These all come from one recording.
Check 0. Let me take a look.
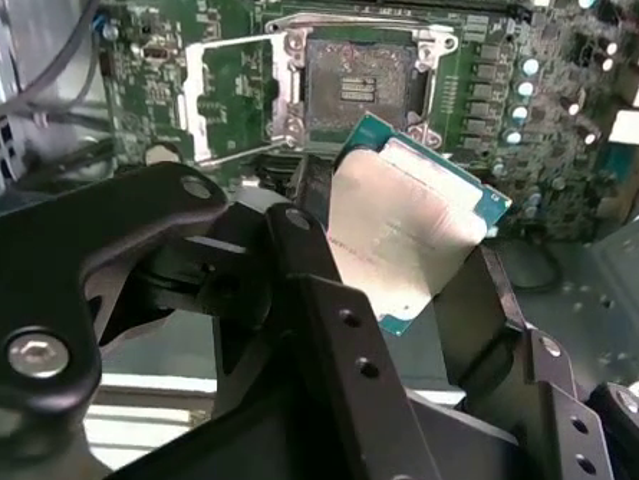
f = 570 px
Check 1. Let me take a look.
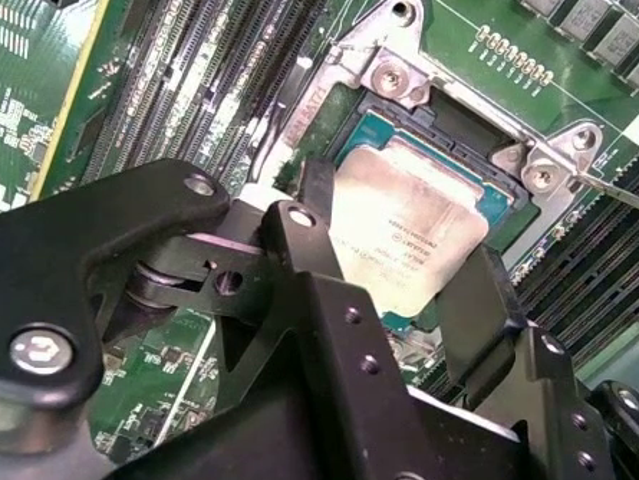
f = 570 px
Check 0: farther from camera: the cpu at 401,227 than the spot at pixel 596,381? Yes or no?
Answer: No.
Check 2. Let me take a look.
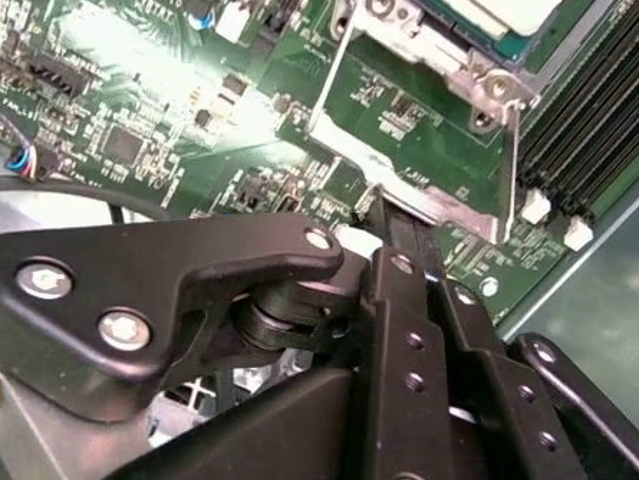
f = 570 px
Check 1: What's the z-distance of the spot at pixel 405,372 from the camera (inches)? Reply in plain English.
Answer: I'd estimate 7.3 inches.
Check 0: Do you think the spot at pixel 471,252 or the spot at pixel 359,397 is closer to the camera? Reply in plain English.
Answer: I'd say the spot at pixel 359,397.
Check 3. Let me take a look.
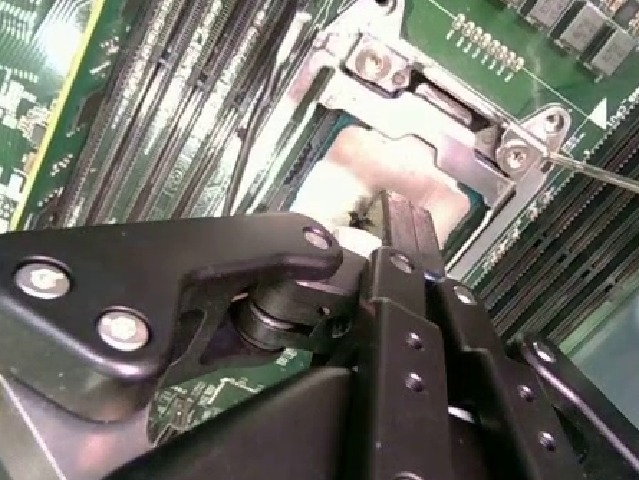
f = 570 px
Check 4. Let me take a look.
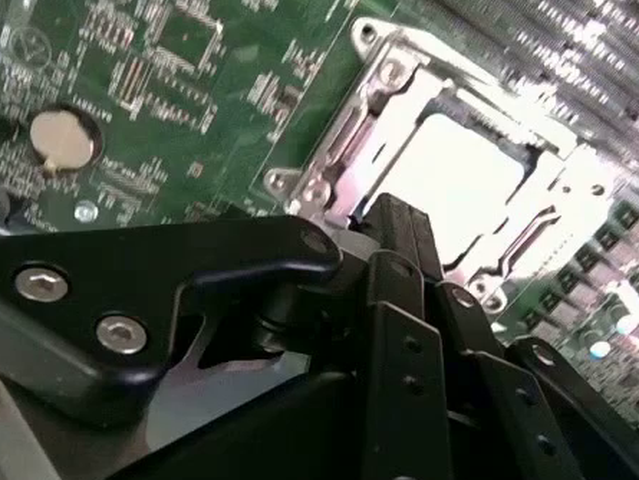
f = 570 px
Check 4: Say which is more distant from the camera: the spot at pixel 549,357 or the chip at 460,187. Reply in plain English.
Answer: The farther one is the chip at 460,187.
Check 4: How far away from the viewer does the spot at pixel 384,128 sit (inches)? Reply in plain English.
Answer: Close to 7.0 inches.
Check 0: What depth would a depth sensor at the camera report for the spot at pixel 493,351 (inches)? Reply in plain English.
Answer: The camera is 4.9 inches from the spot at pixel 493,351.
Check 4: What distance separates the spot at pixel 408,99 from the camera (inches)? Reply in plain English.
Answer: I'd say 6.8 inches.
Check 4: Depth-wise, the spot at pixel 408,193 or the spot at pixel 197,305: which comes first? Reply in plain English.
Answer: The spot at pixel 197,305 is closest.
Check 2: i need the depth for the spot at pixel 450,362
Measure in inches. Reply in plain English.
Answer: Approximately 4.2 inches.
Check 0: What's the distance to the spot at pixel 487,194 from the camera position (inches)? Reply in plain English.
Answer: 5.6 inches from the camera.
